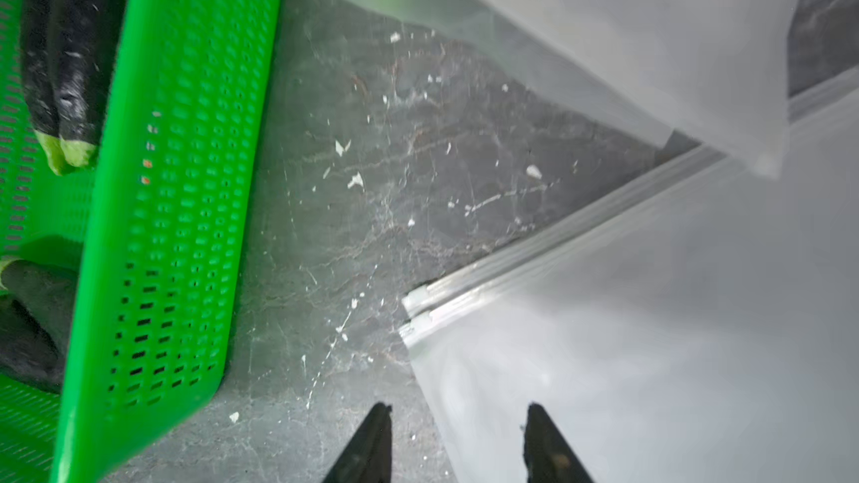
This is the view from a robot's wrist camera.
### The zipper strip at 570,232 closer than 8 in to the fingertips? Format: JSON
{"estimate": true}

